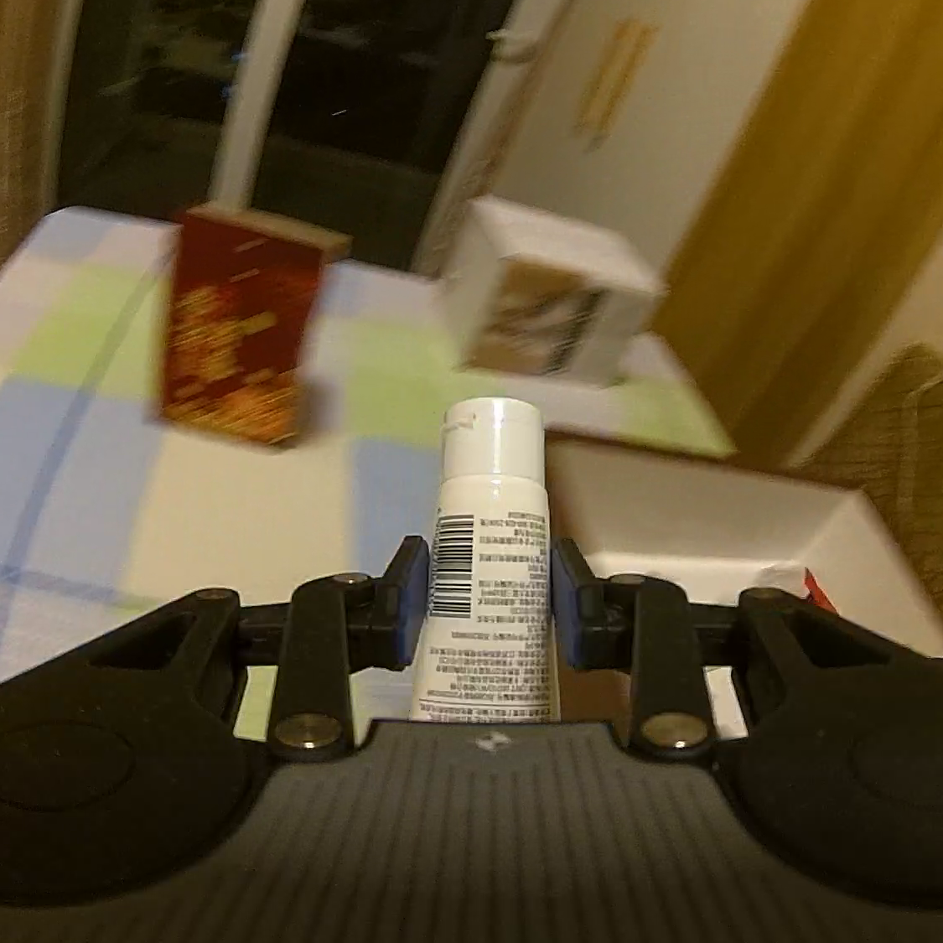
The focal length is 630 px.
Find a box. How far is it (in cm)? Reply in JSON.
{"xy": [541, 294], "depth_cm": 58.8}
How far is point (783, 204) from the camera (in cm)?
77.5
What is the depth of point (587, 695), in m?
0.29
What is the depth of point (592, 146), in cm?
106.0
